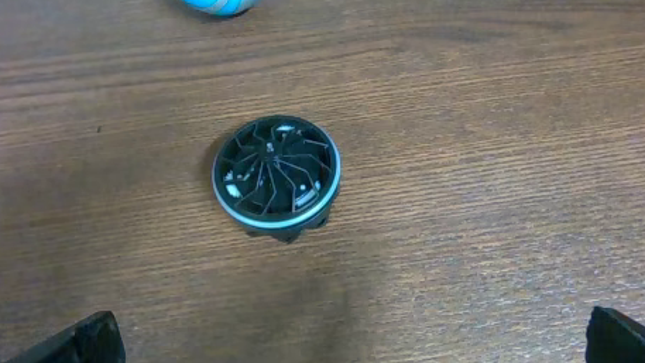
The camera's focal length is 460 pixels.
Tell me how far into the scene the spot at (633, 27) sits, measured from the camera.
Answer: 24.5 centimeters
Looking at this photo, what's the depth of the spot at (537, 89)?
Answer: 22.8 centimeters
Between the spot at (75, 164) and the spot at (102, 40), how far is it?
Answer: 8.2 centimeters
